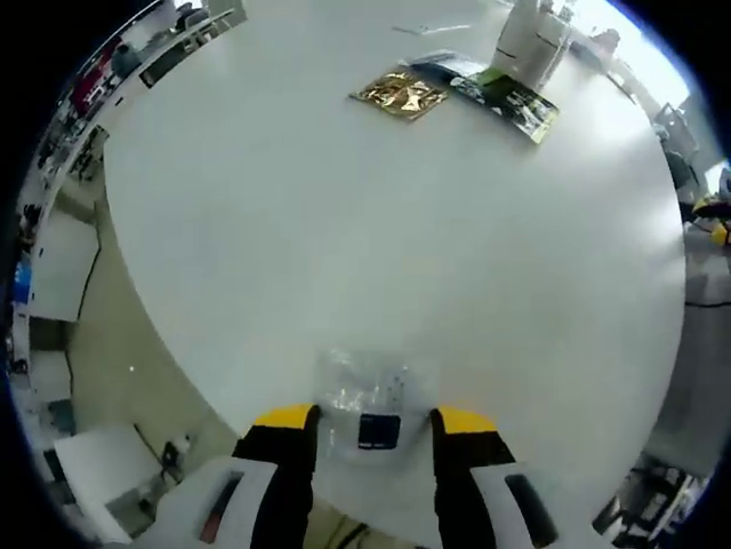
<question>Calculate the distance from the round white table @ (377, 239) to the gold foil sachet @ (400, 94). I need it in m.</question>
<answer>0.139</answer>
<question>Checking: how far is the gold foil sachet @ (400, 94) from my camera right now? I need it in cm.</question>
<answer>14.8</answer>
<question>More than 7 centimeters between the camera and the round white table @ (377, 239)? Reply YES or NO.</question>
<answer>YES</answer>
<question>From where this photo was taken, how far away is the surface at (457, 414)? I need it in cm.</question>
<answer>9.8</answer>
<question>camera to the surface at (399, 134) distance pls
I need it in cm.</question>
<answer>14.5</answer>
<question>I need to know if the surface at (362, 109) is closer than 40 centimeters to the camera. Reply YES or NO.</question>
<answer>YES</answer>
